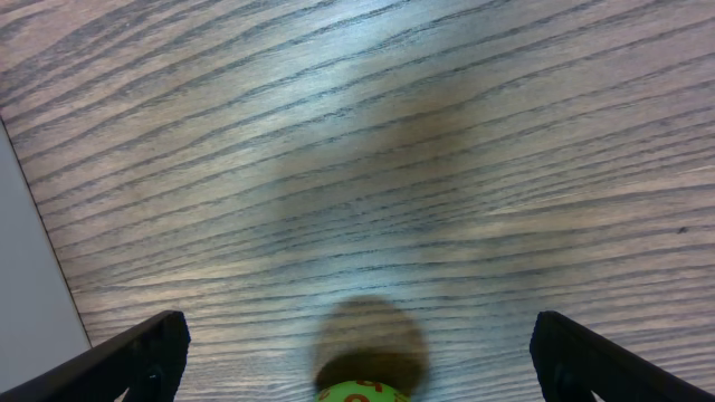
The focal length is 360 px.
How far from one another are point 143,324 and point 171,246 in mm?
95

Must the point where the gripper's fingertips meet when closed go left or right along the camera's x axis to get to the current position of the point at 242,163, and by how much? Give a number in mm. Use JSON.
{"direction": "left", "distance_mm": 47}

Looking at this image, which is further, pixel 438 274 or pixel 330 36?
pixel 438 274

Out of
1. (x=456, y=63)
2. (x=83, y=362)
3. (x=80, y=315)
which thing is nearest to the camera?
(x=83, y=362)

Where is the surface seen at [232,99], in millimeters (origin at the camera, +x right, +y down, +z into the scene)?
(-48, -40, 144)

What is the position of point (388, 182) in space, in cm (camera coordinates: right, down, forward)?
(1.4, -0.7, 15.0)

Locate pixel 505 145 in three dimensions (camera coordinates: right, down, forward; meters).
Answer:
(0.059, -0.021, 0.141)

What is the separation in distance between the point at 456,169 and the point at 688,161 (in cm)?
8.7

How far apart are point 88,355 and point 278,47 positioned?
11.3 cm

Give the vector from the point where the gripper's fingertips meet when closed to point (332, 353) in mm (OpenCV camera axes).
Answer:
(-11, 42, 85)

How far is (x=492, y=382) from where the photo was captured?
177 mm

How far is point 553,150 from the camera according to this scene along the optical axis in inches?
5.50

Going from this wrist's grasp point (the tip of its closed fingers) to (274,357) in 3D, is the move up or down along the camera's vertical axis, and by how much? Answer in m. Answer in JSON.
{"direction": "down", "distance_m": 0.046}

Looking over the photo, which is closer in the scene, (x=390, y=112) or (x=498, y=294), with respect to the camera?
(x=390, y=112)

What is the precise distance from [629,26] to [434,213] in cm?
9.5

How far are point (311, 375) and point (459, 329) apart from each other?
0.259ft

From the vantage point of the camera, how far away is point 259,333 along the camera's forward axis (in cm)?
17.9

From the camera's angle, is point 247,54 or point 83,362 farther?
point 247,54

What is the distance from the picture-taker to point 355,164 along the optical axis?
0.148 metres

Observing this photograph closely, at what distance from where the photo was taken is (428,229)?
155 millimetres

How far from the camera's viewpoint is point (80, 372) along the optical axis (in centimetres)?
6.2

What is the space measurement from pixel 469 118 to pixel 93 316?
0.207 metres

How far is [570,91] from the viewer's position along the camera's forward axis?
0.435 feet

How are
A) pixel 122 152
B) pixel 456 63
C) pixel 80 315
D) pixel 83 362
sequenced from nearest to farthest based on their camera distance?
pixel 83 362 → pixel 456 63 → pixel 122 152 → pixel 80 315

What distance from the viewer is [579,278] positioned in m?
0.156

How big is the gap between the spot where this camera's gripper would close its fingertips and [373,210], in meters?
0.067

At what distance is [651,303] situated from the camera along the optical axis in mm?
156
